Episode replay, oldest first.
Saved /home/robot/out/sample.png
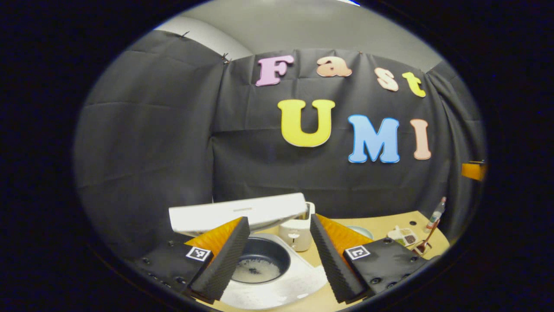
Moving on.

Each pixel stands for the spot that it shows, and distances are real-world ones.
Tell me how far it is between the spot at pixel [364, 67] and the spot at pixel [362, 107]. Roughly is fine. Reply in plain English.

41cm

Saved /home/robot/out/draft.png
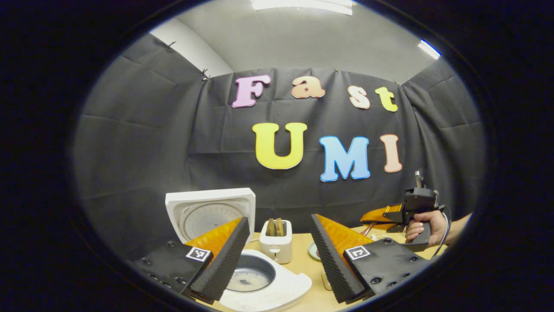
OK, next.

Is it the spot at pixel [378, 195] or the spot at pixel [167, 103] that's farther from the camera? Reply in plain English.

The spot at pixel [378, 195] is the more distant one.

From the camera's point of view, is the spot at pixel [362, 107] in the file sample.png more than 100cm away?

Nope.

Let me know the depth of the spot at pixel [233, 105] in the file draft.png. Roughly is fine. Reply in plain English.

Looks like 97cm.

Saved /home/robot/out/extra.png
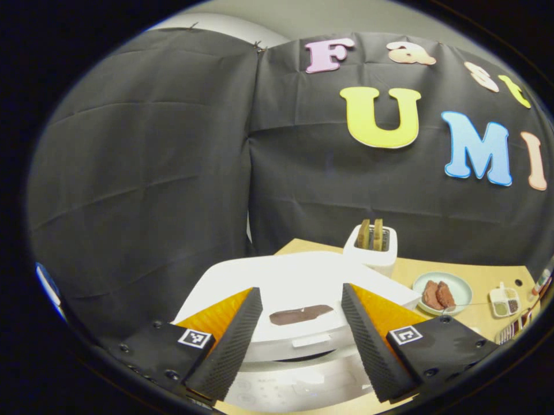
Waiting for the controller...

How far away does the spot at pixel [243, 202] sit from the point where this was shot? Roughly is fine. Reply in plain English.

Roughly 99cm.

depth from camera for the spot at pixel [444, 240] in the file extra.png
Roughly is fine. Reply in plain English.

53cm or so.

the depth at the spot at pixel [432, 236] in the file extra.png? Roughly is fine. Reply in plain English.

56cm or so.

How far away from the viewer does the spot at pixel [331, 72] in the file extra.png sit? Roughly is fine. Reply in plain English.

It's about 65cm away.

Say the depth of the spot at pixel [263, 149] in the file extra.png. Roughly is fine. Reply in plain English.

Looks like 97cm.

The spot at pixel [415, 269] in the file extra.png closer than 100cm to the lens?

Yep.

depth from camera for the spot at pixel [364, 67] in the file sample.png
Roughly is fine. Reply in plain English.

The depth is 65cm.

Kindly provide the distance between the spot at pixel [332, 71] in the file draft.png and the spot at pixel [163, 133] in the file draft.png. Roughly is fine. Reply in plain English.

Approximately 144cm.

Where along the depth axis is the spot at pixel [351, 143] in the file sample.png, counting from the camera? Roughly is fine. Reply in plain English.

Somewhere near 75cm.

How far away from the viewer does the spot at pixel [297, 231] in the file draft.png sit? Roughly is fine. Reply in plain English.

I'd estimate 85cm.

